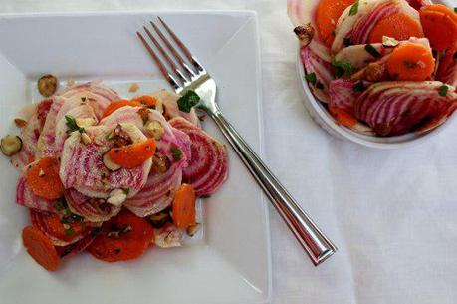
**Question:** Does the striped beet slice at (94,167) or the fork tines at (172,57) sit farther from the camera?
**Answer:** the fork tines

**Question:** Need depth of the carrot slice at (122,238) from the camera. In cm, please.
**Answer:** 43.4 centimeters

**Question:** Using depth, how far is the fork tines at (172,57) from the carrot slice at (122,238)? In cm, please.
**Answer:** 12.7 centimeters

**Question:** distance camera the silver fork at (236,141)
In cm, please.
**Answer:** 45.3 centimeters

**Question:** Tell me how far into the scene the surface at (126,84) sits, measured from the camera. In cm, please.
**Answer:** 48.0 centimeters

